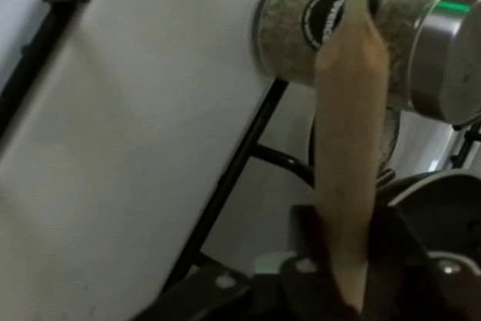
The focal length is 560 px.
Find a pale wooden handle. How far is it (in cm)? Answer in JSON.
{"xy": [351, 56], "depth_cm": 12.4}
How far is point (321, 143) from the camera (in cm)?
14.1
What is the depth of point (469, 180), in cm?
28.1
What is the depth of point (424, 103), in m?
0.193
